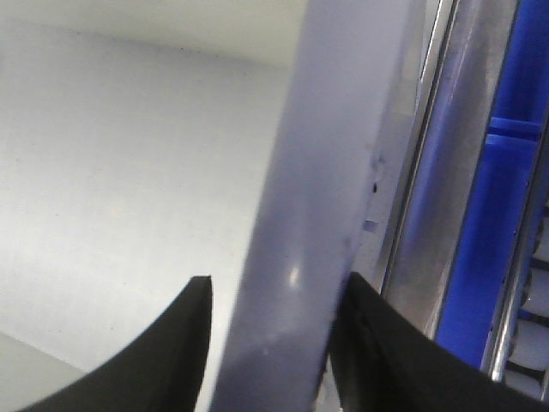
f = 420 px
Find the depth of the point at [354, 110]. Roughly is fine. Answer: 8 cm
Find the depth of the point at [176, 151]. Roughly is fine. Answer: 30 cm
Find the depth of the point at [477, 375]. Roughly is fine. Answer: 8 cm
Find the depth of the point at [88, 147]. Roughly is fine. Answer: 32 cm
